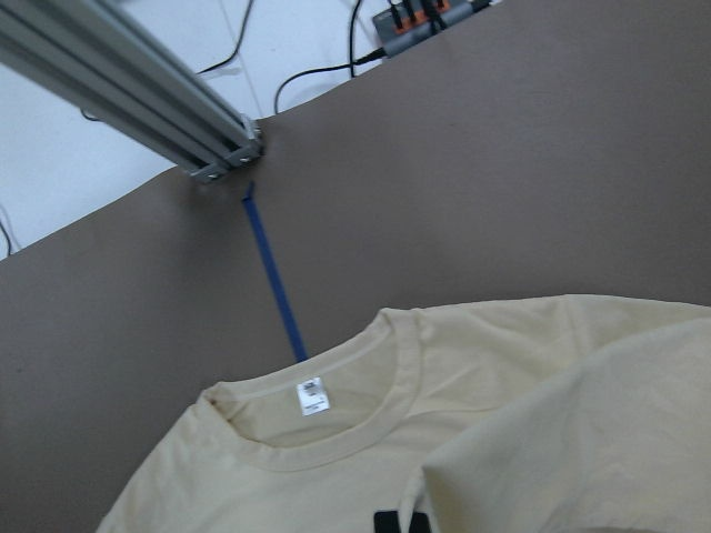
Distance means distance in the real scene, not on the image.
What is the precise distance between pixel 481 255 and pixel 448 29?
0.187 m

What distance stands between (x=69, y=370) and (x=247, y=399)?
0.180 m

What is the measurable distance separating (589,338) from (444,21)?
11.06 inches

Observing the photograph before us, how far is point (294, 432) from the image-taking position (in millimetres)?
398

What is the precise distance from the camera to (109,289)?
0.465 m

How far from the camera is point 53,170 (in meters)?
0.637

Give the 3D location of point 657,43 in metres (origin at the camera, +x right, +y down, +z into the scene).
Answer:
(0.217, -0.159, 0.367)

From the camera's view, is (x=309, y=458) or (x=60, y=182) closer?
(x=309, y=458)

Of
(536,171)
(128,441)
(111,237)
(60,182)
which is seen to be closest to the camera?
(536,171)

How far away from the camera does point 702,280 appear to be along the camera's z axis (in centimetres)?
34.0

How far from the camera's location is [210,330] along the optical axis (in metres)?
0.433

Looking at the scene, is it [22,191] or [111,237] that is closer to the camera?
[111,237]

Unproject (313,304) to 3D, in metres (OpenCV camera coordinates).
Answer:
(-0.034, 0.032, 0.411)

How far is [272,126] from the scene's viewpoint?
0.442 m

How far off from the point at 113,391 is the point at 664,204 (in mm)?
463

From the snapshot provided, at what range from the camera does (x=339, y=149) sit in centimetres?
42.3

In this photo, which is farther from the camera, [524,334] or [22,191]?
[22,191]

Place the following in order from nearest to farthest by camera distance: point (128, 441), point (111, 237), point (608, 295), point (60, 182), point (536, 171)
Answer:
1. point (608, 295)
2. point (536, 171)
3. point (128, 441)
4. point (111, 237)
5. point (60, 182)

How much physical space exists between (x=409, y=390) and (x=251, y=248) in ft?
0.573

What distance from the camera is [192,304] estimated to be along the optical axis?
44.0 cm

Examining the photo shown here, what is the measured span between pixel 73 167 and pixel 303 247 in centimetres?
38.2

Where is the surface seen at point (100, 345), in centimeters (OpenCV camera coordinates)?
(-22.9, 7.3, 46.0)

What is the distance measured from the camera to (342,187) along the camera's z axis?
0.418 metres
